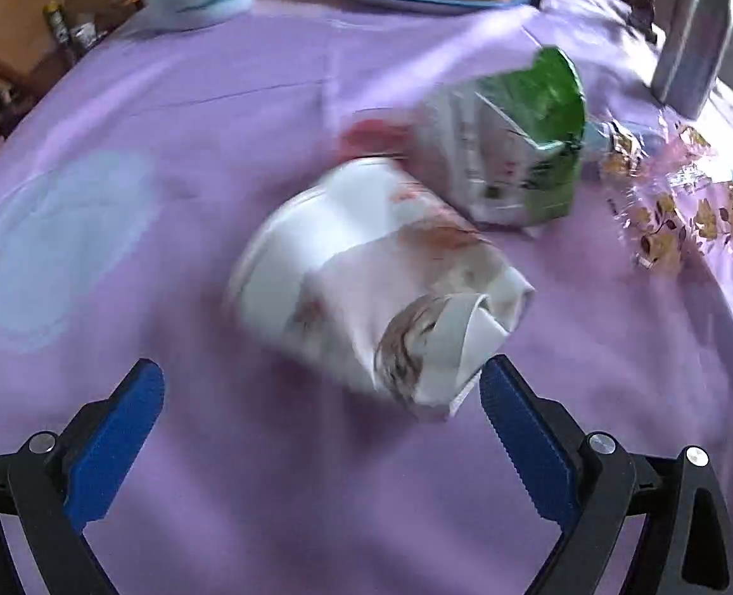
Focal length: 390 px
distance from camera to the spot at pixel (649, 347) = 153 millimeters
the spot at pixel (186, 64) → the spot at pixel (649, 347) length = 409 millimeters
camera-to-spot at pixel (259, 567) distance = 106 millimeters
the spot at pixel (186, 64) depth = 286 millimeters
